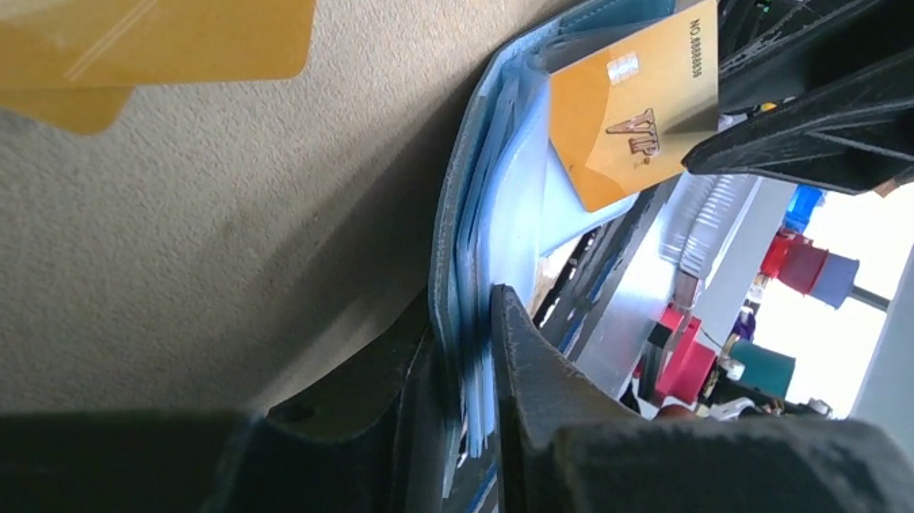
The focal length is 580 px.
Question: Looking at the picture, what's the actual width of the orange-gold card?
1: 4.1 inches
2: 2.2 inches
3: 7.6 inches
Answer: 2

